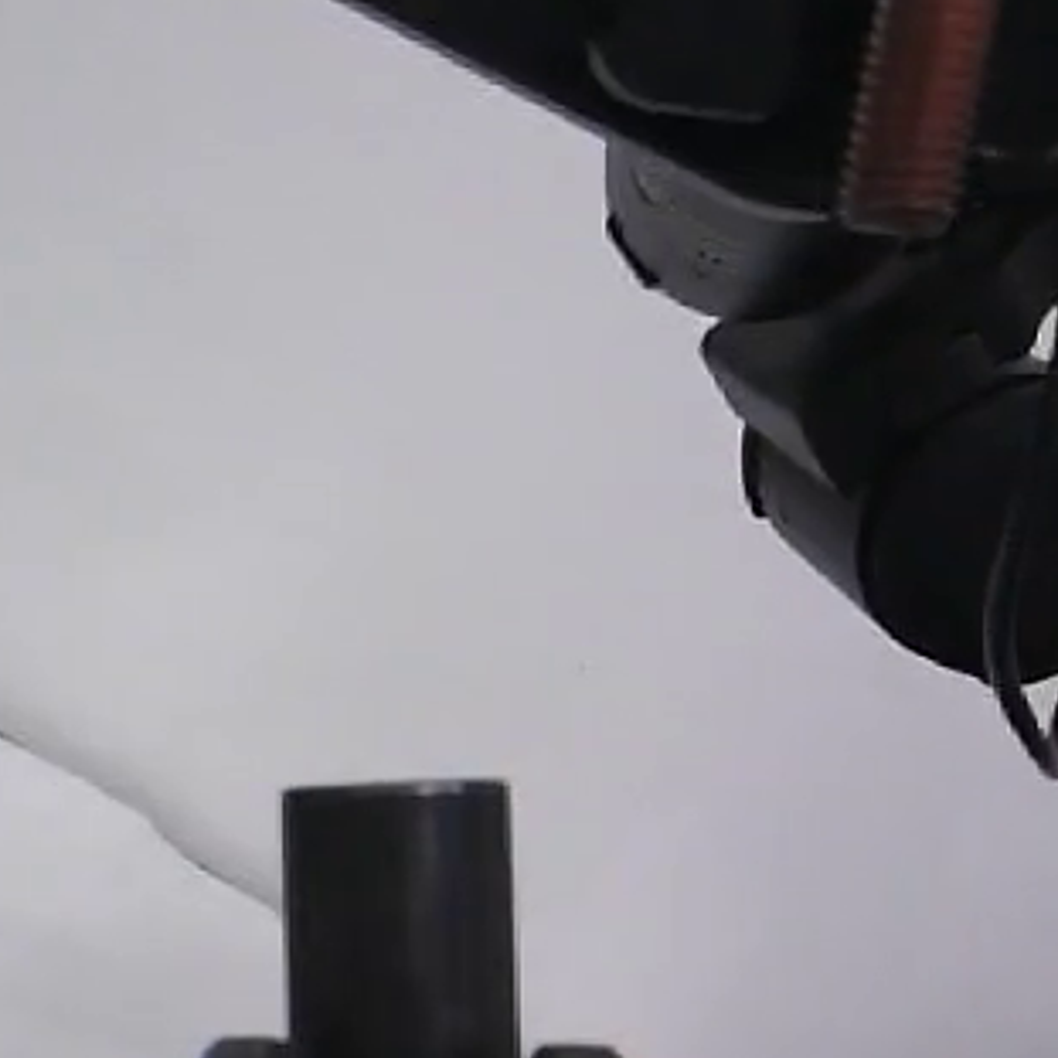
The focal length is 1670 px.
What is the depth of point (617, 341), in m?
0.700
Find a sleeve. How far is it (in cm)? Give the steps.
Location: (399, 961)
Edges: (291, 1024), (516, 1015)
Size in the image = √((516 - 291)² + (1024 - 1015)²) = 225 px
Actual size ≈ 1.5 cm
Depth = focal length · actual size / size in the image = 1670 · 1.5 / 225 = 11.1 cm
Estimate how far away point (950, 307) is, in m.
0.276
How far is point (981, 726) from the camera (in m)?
0.695
